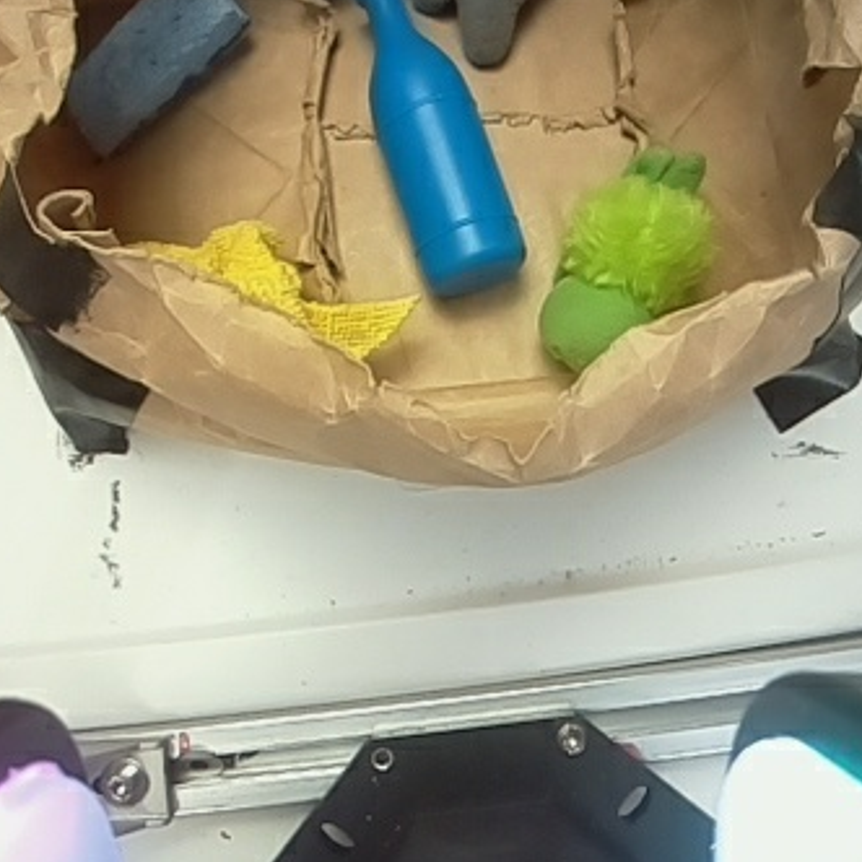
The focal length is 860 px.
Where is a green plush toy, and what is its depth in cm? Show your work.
Pixel: (629, 258)
Endpoints: (542, 306), (706, 205)
Size in pixels = sqrt((706 - 542)**2 + (306 - 205)**2) = 193 px
Real size ~ 5.6 cm
Distance from the camera = focal length * real size / size in pixels = 860 * 5.6 / 193 = 25.0 cm
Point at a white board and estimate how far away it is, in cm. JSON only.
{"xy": [447, 543], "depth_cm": 28.1}
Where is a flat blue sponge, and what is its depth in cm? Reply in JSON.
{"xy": [157, 48], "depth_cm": 27.9}
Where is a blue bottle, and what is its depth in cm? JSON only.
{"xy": [437, 125], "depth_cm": 26.3}
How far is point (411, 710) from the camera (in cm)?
27.7
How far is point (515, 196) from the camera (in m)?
0.290
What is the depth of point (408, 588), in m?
0.280
